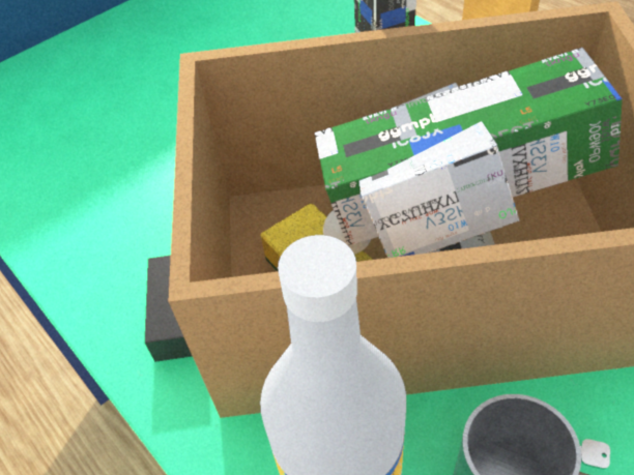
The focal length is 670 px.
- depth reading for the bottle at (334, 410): 30.3 cm
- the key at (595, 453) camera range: 49.7 cm
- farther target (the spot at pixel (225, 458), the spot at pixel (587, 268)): the spot at pixel (225, 458)
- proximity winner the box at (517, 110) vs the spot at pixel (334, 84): the box at (517, 110)
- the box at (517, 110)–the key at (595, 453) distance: 26.5 cm
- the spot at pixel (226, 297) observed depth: 41.4 cm
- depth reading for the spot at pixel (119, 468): 135.7 cm
